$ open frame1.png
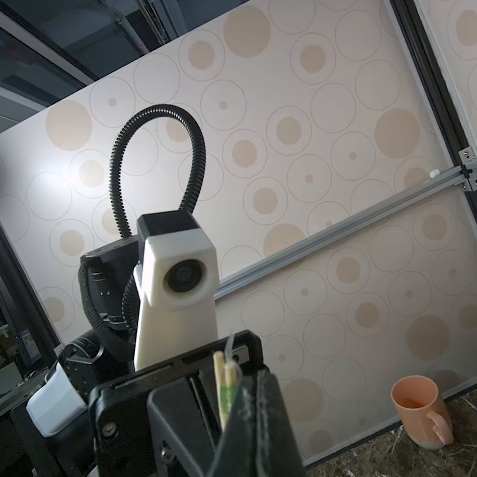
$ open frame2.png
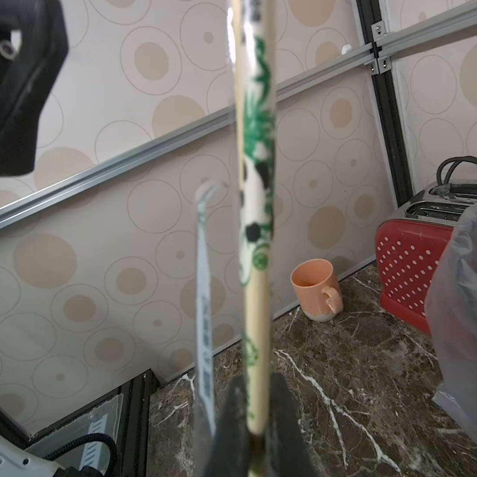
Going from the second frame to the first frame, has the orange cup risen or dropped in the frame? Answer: Dropped.
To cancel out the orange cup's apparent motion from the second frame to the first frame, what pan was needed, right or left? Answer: Right.
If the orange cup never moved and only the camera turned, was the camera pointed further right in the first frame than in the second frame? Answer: No.
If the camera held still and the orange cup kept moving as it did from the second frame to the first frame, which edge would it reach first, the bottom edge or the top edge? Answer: The bottom edge.
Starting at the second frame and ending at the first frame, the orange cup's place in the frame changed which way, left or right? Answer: Right.
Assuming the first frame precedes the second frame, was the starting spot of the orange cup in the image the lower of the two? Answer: Yes.
